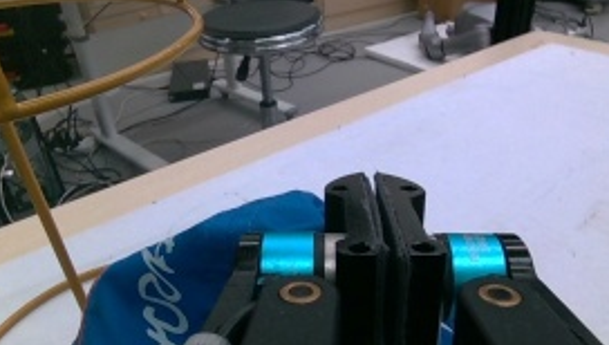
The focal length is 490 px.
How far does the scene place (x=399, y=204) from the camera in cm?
10.2

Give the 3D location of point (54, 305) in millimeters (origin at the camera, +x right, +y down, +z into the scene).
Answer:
(-161, 86, 315)

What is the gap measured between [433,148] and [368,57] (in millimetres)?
2205

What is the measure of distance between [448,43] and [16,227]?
217.8 cm

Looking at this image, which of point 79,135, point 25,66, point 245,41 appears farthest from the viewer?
point 25,66

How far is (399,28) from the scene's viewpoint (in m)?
2.972

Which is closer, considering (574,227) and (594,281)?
(594,281)

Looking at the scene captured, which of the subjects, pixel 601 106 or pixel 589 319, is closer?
pixel 589 319

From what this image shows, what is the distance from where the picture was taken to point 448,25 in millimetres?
2607

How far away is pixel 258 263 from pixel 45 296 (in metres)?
0.290

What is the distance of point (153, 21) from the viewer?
190.3cm

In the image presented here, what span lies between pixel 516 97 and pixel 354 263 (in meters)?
0.516

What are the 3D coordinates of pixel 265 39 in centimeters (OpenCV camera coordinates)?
(-8.7, -30.0, 111.4)

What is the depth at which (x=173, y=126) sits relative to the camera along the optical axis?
2.002m

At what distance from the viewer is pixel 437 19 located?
9.854 feet

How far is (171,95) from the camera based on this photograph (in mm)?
2228

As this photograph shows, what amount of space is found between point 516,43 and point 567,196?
0.455m

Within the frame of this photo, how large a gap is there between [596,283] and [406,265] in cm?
27.7

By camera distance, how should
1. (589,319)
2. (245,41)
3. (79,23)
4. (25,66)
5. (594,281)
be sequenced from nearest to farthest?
(589,319), (594,281), (245,41), (79,23), (25,66)

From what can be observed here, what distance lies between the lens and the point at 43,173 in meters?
1.525

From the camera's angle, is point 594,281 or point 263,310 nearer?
point 263,310

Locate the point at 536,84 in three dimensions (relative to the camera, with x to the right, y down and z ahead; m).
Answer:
(0.272, -0.104, 0.564)

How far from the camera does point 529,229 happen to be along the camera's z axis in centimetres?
34.5
